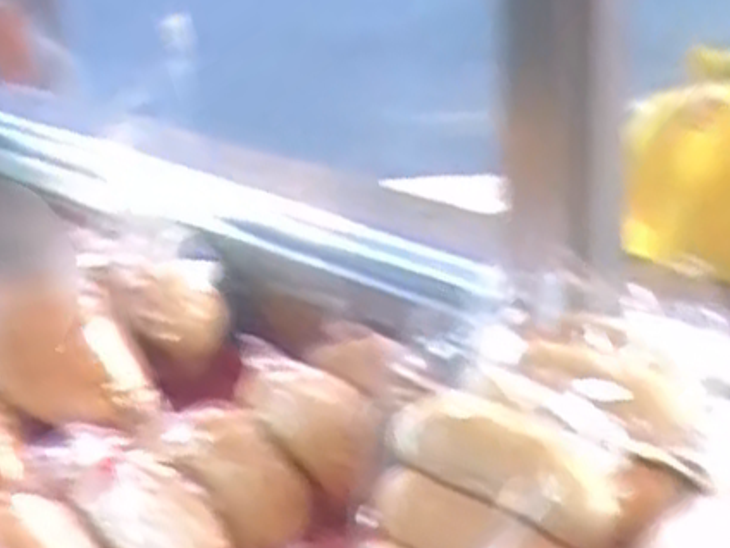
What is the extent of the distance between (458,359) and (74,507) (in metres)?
0.245

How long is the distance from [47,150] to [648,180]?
0.560m

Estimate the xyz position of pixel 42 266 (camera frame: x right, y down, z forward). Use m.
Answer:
(-0.232, -0.006, 0.883)

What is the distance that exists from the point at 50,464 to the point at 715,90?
55.3 centimetres

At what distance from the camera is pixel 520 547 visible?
595 mm

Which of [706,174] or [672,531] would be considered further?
[706,174]

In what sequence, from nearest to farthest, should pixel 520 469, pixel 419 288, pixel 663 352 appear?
pixel 520 469, pixel 663 352, pixel 419 288

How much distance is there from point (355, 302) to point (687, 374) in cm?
29.8

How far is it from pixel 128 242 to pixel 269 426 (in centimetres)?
23.0

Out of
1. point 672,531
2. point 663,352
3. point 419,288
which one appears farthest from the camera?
point 419,288

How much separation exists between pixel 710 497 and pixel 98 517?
34.2cm

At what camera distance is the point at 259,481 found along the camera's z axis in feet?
2.379

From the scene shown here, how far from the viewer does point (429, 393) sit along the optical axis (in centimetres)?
64.8

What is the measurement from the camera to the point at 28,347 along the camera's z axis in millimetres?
871

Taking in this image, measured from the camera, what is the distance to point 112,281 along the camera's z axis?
34.31 inches

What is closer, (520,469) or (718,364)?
(520,469)

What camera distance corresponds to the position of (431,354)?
0.648 m

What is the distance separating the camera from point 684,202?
0.908 m

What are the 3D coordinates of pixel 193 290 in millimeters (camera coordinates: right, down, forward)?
(-126, 12, 906)

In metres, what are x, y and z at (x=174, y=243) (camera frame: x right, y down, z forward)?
(-0.138, -0.022, 0.892)

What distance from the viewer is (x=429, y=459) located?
626mm

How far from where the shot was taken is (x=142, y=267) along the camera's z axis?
881 millimetres

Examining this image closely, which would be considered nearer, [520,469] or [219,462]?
[520,469]
